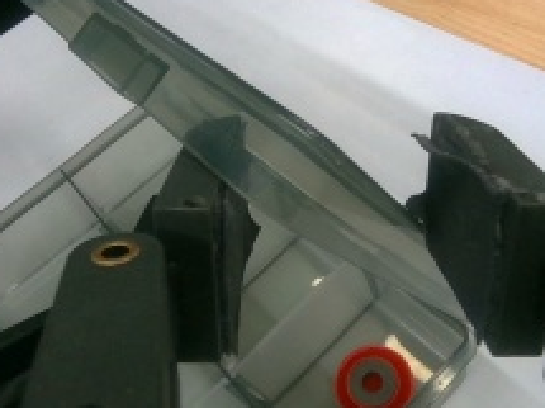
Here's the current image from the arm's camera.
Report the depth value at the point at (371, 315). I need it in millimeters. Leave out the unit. 227
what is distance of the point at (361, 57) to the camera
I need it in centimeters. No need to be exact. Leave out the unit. 32
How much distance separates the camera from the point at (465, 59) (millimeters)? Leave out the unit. 291
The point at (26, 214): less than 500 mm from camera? yes
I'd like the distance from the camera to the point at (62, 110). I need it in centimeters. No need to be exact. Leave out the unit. 37
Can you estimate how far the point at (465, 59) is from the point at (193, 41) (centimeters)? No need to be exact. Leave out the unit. 18
